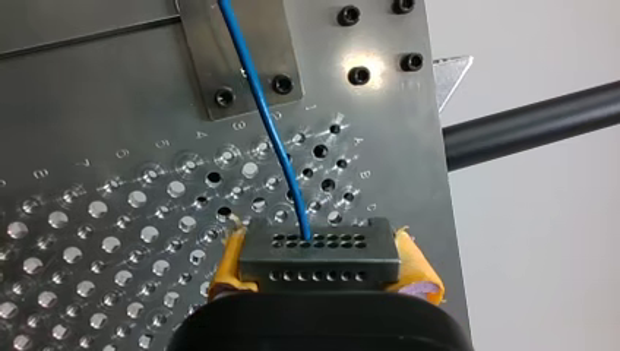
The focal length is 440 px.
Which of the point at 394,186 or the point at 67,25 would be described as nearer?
the point at 67,25

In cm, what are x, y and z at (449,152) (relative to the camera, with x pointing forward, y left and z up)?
(28.8, -9.0, 2.3)

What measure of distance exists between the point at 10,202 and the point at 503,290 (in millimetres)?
314

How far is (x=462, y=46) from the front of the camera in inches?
11.21

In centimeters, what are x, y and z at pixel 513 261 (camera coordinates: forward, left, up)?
(31.9, -14.6, -5.3)

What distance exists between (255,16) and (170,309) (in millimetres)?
163

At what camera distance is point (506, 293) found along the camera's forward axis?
32.3cm

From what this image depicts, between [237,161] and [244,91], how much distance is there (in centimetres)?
3.7

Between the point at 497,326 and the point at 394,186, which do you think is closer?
the point at 394,186

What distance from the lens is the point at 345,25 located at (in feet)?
0.749

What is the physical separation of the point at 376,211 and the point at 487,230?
10.1 centimetres

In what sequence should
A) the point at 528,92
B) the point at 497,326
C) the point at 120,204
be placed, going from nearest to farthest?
1. the point at 120,204
2. the point at 528,92
3. the point at 497,326

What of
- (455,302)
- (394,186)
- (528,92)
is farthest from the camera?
(528,92)

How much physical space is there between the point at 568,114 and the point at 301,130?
192mm

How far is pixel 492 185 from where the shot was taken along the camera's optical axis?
0.987ft

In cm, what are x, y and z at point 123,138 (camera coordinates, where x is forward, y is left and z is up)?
(22.1, 9.4, 2.5)

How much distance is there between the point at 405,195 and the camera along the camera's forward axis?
10.13 inches

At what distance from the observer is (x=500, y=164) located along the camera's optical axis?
0.979 ft

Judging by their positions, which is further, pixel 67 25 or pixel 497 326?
pixel 497 326

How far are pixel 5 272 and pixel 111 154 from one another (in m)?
0.082

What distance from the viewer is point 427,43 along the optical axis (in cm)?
23.8

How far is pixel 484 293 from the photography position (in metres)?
0.319

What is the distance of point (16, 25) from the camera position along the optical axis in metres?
0.201
